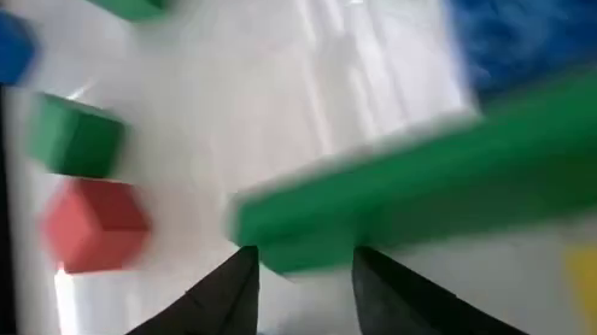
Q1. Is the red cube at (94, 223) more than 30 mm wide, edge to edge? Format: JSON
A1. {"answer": true}

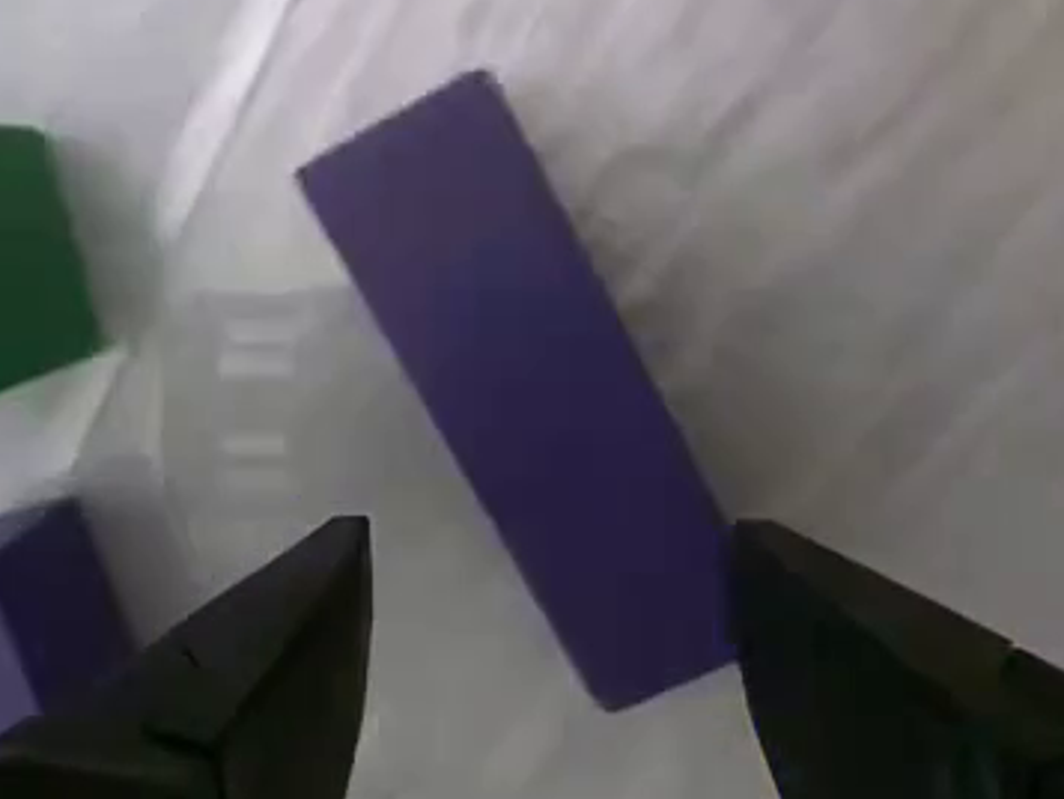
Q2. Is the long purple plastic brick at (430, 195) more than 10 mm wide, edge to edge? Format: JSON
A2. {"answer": true}

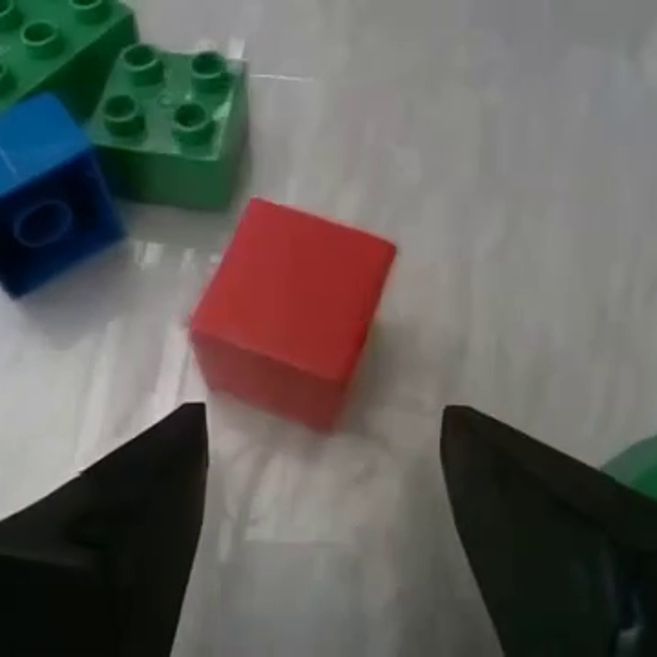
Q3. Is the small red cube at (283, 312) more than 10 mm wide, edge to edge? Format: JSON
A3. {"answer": true}

